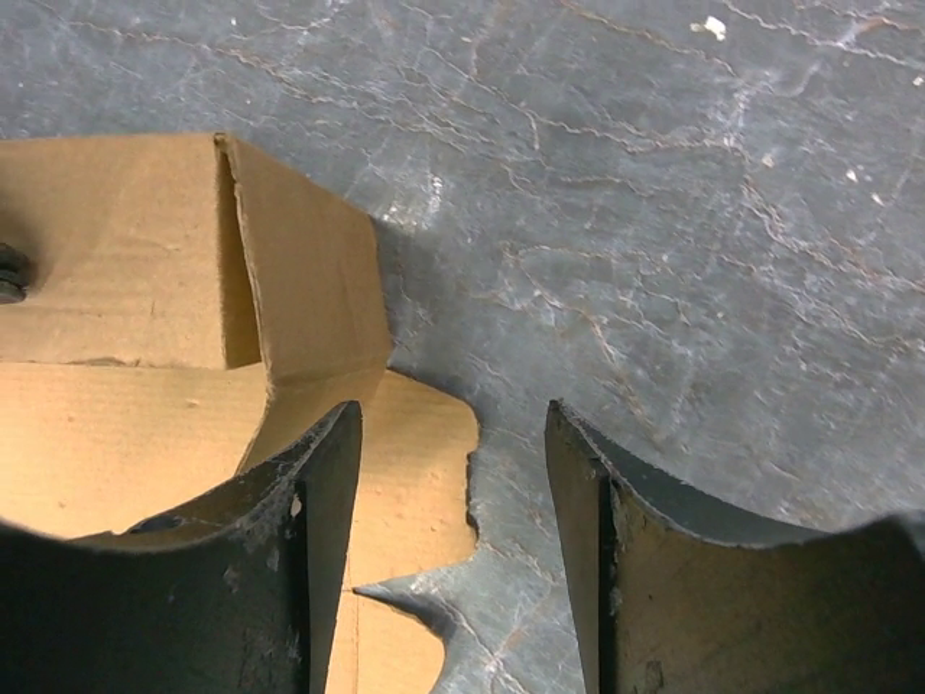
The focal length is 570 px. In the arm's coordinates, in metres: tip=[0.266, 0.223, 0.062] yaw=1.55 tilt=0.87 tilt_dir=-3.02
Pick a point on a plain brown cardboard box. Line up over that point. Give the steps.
Plain brown cardboard box: pixel (204, 314)
Going straight down, the gripper lands at: (475, 395)
Offset right in the image ≈ -0.047 m
Offset up in the image ≈ 0.027 m
Image right, in the arm's axes = (cos(yaw), sin(yaw)) = (cos(1.55), sin(1.55)) = (0.021, 1.000)
Image up, in the arm's axes = (-sin(yaw), cos(yaw)) = (-1.000, 0.021)
Move = offset right × image right + offset up × image up = -0.047 × (0.021, 1.000) + 0.027 × (-1.000, 0.021) = (-0.028, -0.046) m
Goal = tip + move = (0.266, 0.223) + (-0.028, -0.046) = (0.238, 0.177) m
Distance to move = √((-0.028)² + (-0.046)²) = 0.054 m
Lined up to begin with (within 0.02 m)? 0.054 ≥ 0.02, so no
